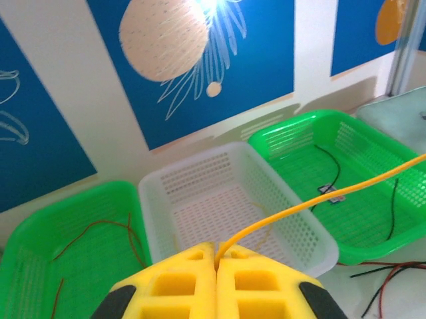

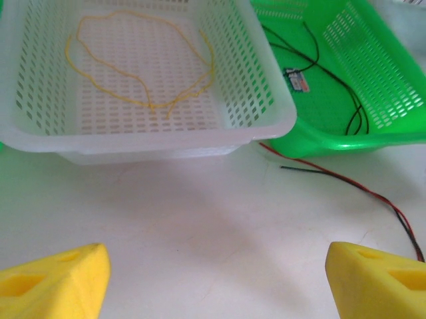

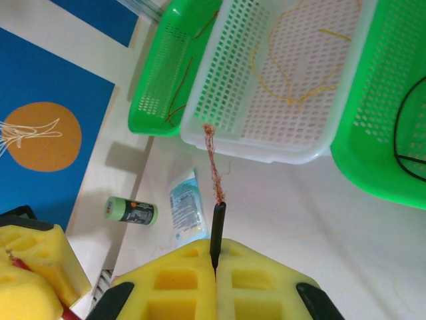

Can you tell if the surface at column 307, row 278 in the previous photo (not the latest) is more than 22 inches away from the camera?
no
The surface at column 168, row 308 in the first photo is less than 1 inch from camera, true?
no
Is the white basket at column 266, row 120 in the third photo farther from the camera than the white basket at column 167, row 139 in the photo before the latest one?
yes
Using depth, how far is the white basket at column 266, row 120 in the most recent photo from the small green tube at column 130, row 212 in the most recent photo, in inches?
13.4 inches
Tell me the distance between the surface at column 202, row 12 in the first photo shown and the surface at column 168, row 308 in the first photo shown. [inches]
21.6 inches
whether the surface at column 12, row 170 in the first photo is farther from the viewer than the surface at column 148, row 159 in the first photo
no
